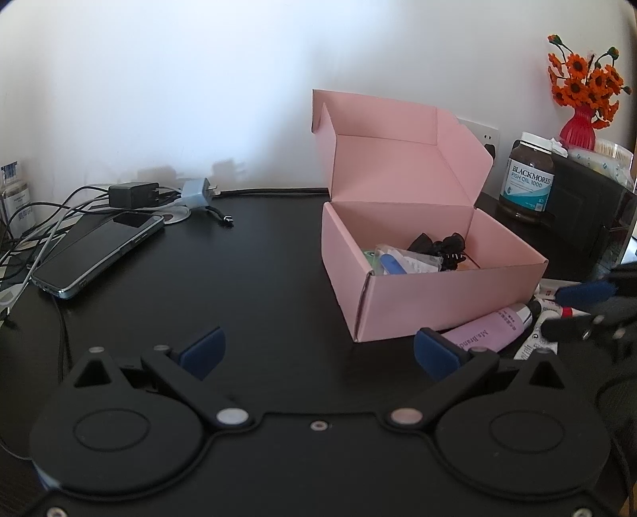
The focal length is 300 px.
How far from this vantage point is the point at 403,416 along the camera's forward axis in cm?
5.9

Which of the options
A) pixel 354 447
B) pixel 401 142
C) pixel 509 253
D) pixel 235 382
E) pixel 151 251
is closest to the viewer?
pixel 354 447

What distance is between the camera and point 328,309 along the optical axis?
226 mm

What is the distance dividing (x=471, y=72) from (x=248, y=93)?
1.507 ft

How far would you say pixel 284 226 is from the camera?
35.0 centimetres

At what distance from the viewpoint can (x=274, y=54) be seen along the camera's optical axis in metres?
0.380

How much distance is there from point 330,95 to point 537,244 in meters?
0.383

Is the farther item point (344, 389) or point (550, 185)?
point (550, 185)

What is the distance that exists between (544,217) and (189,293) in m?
0.629

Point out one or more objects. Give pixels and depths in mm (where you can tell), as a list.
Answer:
- purple tube [489, 328]: 196 mm
- brown fish-oil bottle [527, 179]: 420 mm
- dark box [585, 214]
- open pink cardboard box [446, 302]: 191 mm
- phone [99, 250]: 245 mm

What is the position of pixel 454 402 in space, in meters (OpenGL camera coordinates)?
(0.035, -0.037, -0.065)

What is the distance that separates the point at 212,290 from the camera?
0.233 m

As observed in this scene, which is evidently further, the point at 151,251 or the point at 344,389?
the point at 151,251

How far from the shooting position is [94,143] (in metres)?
0.352

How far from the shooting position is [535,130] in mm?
589

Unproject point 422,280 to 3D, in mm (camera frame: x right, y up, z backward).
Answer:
(64, -13, -175)

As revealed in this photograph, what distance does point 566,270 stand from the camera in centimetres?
31.9

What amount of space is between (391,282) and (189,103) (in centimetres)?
41.0
